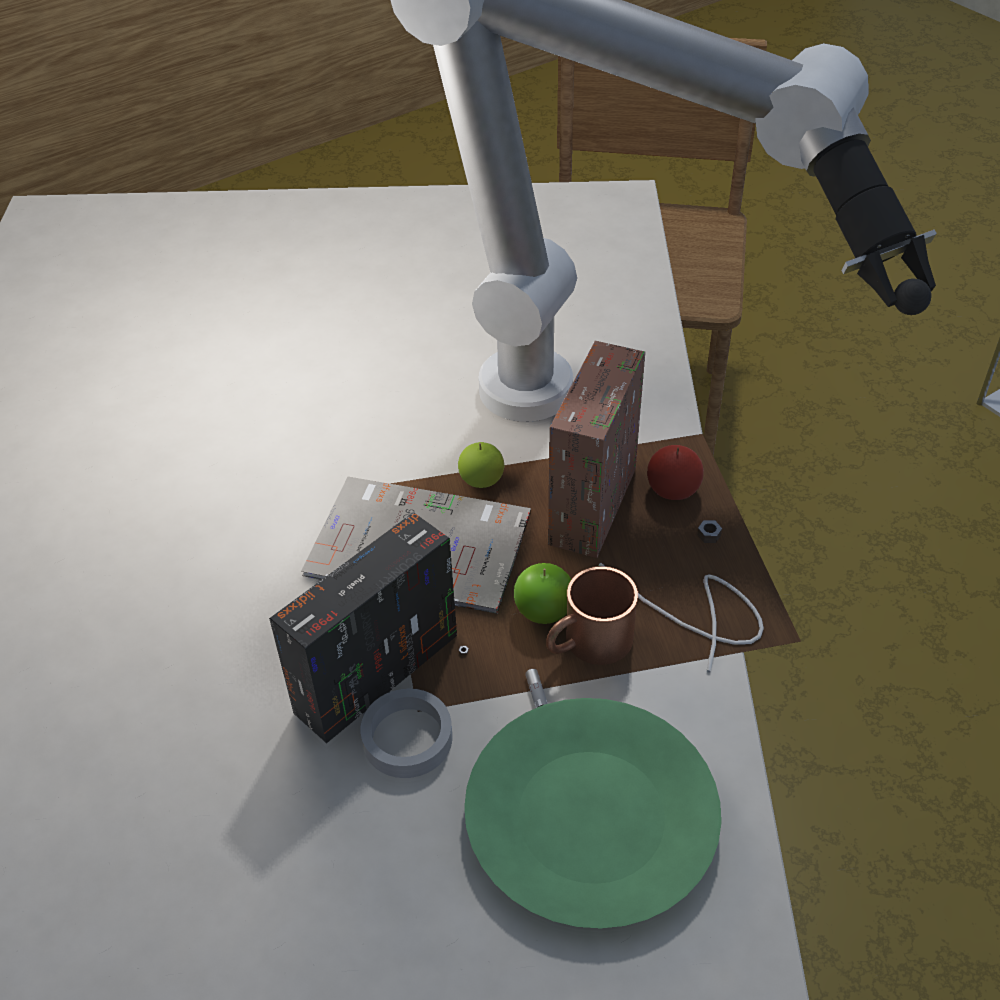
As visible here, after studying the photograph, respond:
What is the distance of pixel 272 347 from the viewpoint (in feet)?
5.87

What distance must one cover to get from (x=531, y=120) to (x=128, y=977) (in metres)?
3.27

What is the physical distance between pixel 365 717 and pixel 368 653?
7.6 cm

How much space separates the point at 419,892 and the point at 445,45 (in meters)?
0.91

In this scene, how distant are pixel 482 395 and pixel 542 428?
9.8 centimetres

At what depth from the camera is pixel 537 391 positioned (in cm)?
165.4

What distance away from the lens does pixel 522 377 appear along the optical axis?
64.46 inches

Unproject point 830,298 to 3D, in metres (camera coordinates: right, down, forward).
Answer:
(0.883, -0.538, 3.215)

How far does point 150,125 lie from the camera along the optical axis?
345.4cm

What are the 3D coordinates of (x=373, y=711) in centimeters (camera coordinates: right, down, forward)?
(-13.8, 23.0, 130.9)

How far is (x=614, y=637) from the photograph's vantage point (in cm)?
134.2

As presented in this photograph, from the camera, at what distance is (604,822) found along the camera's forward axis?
4.046ft

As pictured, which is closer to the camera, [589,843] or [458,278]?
[589,843]

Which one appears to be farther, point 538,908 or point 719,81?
point 719,81

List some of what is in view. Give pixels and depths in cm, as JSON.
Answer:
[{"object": "nut", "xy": [709, 527], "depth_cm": 151.1}, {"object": "box", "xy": [367, 625], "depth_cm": 125.0}]

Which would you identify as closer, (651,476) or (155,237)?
(651,476)

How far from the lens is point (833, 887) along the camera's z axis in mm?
2065

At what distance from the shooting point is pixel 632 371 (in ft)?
4.67
